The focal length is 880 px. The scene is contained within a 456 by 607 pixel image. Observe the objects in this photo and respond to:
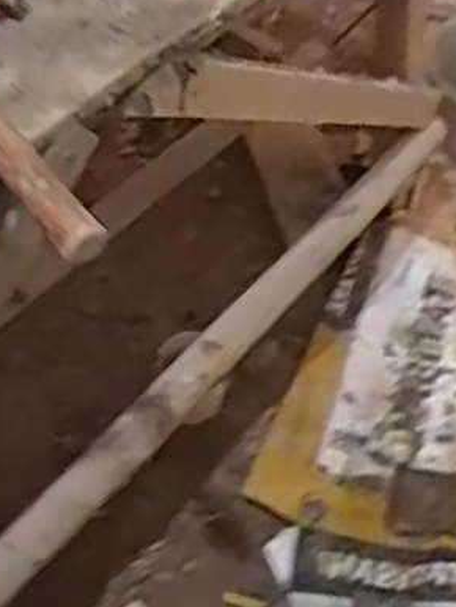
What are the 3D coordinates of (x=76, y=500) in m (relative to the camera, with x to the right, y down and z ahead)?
(-0.151, 0.192, 0.887)

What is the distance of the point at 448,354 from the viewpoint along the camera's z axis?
1.322 m

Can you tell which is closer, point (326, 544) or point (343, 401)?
point (326, 544)

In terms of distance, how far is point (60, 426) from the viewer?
1.271 m

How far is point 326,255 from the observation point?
109.7 centimetres

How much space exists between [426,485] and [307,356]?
0.229 metres

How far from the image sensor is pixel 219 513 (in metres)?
1.130

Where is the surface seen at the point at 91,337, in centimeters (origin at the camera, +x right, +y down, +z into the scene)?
(-20.5, 5.0, 132.1)

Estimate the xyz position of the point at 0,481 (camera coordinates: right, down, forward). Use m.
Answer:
(-0.312, 0.242, 1.217)

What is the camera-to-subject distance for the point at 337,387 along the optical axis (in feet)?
4.110

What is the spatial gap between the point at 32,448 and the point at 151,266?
0.327 metres

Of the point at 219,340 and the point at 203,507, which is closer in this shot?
the point at 219,340

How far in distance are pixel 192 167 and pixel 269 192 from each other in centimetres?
27.4

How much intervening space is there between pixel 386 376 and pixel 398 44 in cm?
46.2

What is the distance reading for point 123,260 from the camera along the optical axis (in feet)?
4.439

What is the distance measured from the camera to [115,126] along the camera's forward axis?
148.8 centimetres

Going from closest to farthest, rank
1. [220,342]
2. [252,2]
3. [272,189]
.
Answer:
1. [252,2]
2. [220,342]
3. [272,189]

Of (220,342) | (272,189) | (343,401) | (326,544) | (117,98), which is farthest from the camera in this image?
(272,189)

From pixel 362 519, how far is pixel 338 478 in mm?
62

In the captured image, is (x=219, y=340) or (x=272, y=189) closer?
(x=219, y=340)

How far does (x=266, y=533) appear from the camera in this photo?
1.113 metres

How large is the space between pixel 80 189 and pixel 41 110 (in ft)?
2.929

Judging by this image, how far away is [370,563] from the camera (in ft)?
3.505
